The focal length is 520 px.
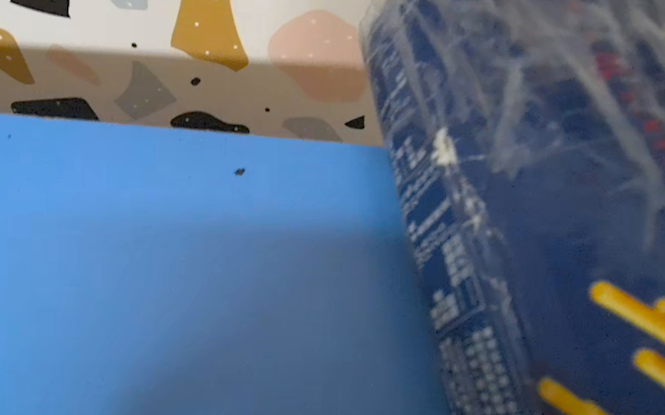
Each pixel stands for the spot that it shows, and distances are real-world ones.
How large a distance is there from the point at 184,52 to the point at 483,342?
235mm

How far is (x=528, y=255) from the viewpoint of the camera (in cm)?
9.9

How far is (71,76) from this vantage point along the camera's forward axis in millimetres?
289

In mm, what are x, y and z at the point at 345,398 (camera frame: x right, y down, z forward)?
(2, 41, 118)

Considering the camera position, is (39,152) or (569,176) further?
(39,152)

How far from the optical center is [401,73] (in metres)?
0.126

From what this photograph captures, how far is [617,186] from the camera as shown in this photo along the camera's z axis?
0.103 metres

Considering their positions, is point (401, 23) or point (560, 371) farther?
point (401, 23)

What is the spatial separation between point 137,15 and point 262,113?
0.090m

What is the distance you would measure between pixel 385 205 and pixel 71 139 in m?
0.092

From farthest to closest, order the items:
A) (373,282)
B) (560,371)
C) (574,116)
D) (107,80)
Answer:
(107,80) > (373,282) > (574,116) > (560,371)

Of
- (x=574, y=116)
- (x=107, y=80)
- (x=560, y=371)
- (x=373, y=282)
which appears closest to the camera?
(x=560, y=371)

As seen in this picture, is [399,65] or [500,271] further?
[399,65]

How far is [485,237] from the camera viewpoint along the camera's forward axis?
0.335 feet

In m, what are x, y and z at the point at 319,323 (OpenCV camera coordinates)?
(-0.004, 0.027, 0.126)

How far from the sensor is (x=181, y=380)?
0.115 metres

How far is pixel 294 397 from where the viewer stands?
11.7 cm

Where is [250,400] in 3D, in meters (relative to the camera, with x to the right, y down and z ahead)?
(-0.019, 0.042, 0.115)

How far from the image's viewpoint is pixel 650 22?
0.419 ft

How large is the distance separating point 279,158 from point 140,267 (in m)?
0.048

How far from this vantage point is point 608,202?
4.01 inches

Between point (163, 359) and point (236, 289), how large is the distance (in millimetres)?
24

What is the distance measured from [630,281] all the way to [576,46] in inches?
1.98
